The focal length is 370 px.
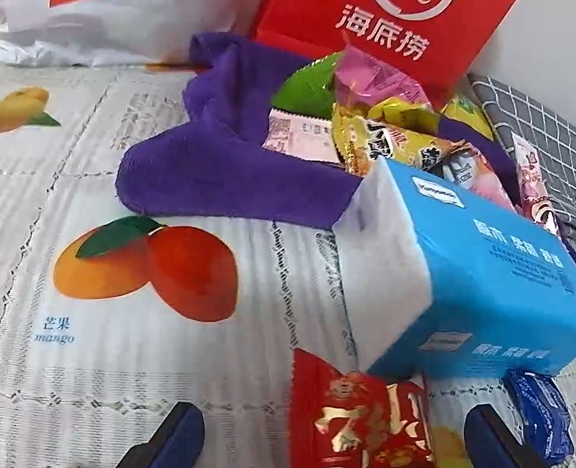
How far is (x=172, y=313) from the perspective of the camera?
13.9 cm

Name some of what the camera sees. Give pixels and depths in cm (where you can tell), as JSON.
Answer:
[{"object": "ribbed white fruit-print cover", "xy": [11, 264]}, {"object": "rumpled purple plush towel", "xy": [197, 161], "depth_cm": 16.6}]

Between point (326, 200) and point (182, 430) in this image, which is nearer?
point (182, 430)

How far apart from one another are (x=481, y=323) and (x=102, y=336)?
14.6 cm

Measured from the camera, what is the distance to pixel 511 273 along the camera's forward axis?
0.140m

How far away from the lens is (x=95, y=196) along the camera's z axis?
0.169 meters

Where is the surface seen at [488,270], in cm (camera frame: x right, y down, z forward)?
(8.1, 1.2, 13.4)

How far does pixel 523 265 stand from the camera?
0.148 metres

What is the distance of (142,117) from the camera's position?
23.0 centimetres

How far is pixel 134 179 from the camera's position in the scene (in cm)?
16.0

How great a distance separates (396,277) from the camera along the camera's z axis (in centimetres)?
13.8

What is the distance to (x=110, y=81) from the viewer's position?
0.259m

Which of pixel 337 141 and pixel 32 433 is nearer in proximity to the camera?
pixel 32 433

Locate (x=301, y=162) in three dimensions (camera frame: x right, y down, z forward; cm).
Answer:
(0.6, -3.6, 18.2)

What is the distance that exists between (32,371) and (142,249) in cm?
7.1

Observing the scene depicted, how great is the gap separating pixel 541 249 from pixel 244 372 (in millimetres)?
169

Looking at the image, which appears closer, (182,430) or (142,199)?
(182,430)

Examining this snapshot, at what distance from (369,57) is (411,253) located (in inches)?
6.73
